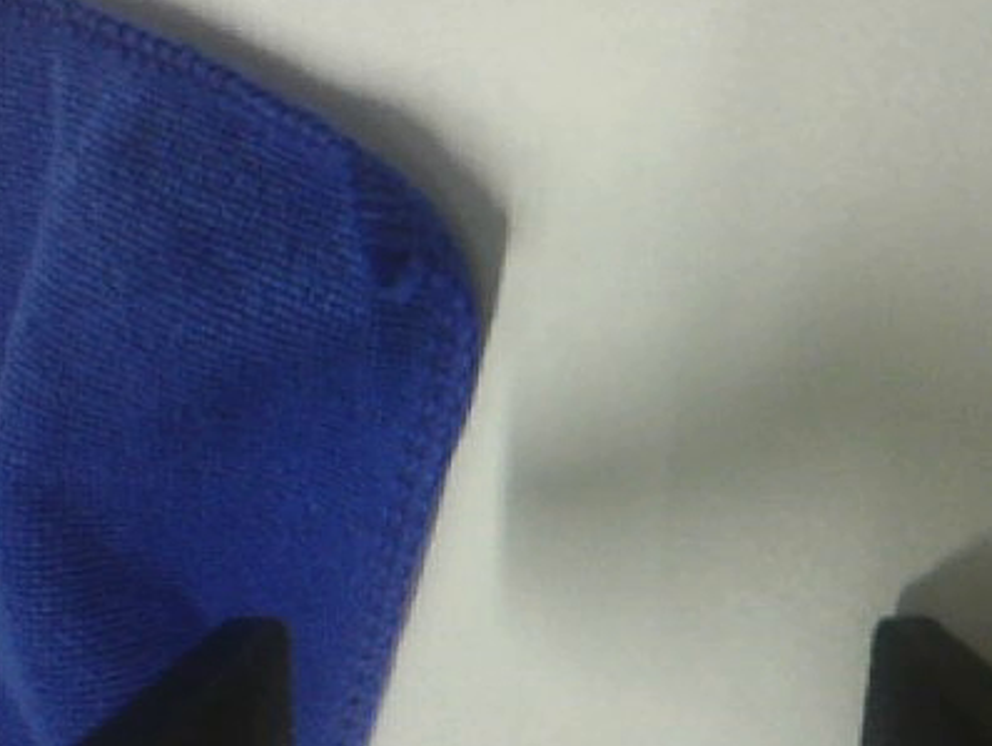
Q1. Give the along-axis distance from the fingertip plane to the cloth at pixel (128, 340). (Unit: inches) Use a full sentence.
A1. For the fingertips to be even with the cloth at pixel (128, 340), the arm must advance 2.1 inches.

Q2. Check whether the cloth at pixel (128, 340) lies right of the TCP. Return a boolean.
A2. false

